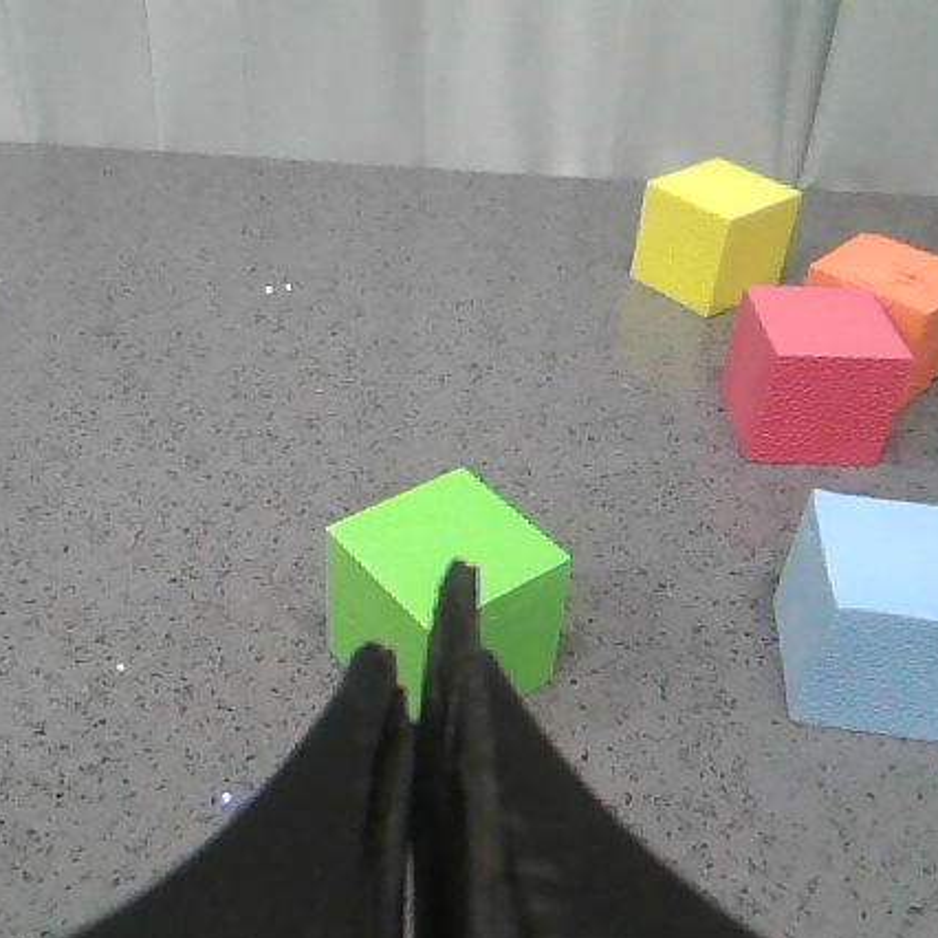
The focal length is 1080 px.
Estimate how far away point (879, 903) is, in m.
0.334
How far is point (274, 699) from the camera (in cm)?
38.4
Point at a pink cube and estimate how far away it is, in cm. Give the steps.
Pixel: (817, 368)
Edges: (726, 371), (908, 379)
Span in pixels = √((908 − 726)² + (379 − 371)²) = 182 px
Actual span ≈ 8.3 cm
Distance = focal length × actual span / span in pixels = 1080 × 8.3 / 182 = 49.3 cm
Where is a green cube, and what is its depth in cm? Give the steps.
Pixel: (393, 551)
Edges: (329, 613), (569, 565)
Span in pixels = √((569 − 329)² + (613 − 565)²) = 245 px
Actual span ≈ 8.7 cm
Distance = focal length × actual span / span in pixels = 1080 × 8.7 / 245 = 38.4 cm
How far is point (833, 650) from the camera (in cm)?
36.1
